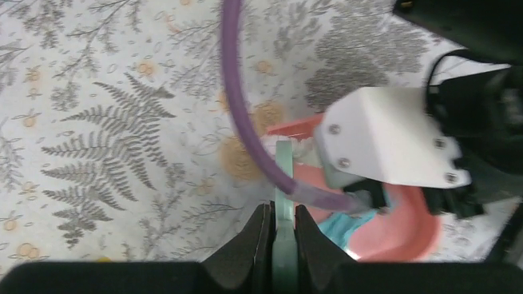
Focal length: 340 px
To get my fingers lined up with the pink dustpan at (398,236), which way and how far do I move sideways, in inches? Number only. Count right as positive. +4.0
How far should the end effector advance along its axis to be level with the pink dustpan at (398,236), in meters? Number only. 0.069
